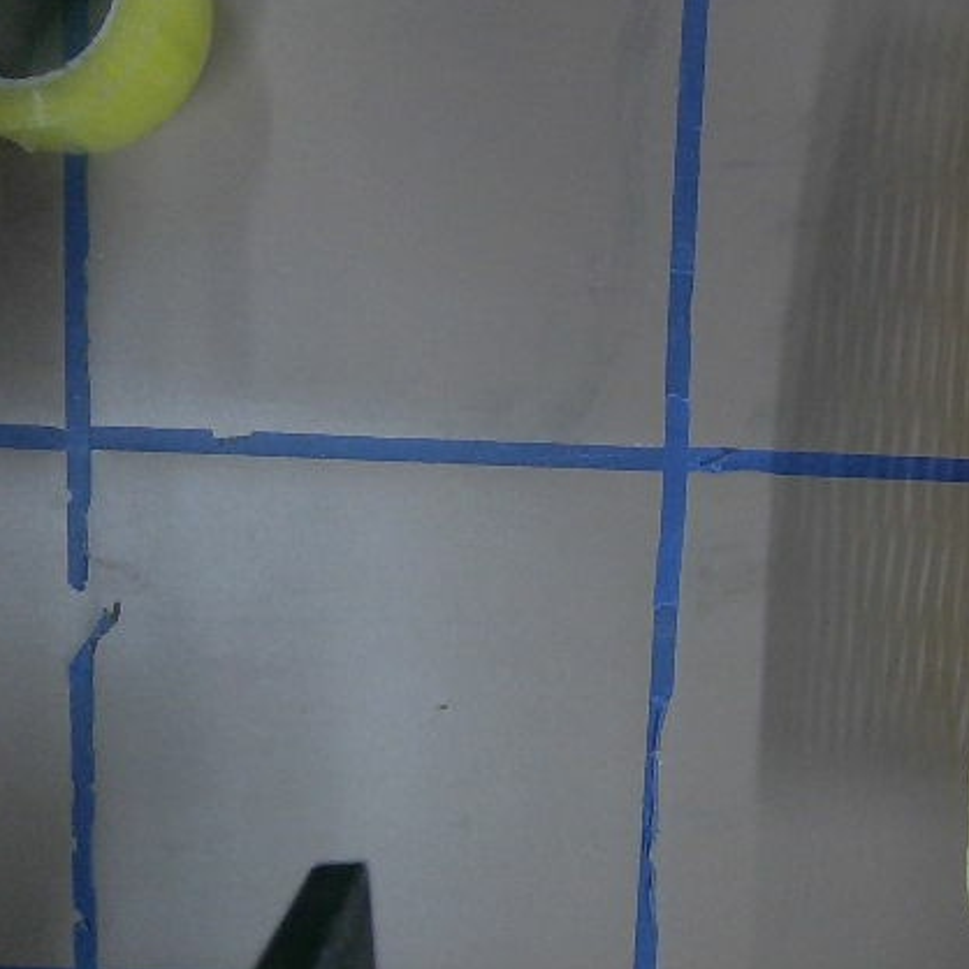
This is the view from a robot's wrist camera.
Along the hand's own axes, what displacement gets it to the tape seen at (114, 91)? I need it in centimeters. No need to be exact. Left: 19 cm, up: 18 cm, forward: 24 cm.
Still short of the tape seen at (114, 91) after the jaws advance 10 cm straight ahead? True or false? True.
